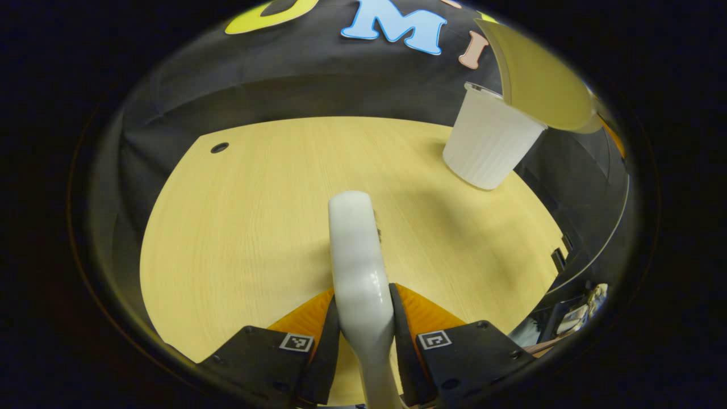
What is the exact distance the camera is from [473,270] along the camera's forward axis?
25.1cm

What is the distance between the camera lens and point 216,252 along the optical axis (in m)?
0.20

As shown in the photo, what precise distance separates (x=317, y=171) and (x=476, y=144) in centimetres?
36.1

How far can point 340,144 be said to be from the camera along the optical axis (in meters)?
0.43

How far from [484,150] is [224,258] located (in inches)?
21.65

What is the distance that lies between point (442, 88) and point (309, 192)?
637 millimetres

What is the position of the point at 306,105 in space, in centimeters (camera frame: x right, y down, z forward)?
(-17.7, -36.0, 46.7)

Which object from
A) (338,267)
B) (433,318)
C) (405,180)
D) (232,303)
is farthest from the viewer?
(405,180)

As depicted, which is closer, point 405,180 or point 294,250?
point 294,250

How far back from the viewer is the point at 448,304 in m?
0.21

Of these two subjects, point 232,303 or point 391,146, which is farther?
point 391,146

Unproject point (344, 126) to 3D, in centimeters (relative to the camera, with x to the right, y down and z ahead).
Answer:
(-5.5, -27.5, 49.4)

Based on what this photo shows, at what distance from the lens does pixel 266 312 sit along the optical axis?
0.17 m

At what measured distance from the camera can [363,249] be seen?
0.12 meters

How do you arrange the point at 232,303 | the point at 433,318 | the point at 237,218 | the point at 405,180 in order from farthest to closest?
the point at 405,180 > the point at 237,218 > the point at 232,303 > the point at 433,318

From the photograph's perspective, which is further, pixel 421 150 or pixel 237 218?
pixel 421 150

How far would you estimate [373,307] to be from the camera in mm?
101

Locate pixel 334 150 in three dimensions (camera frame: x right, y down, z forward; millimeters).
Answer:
(-66, -150, 403)

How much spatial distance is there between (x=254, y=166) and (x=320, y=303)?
1.145 feet

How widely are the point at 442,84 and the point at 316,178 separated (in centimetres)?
59.9

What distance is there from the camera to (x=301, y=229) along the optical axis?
0.26 m

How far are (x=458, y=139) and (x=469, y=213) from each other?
0.692 feet

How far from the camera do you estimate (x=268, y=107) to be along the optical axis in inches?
16.58
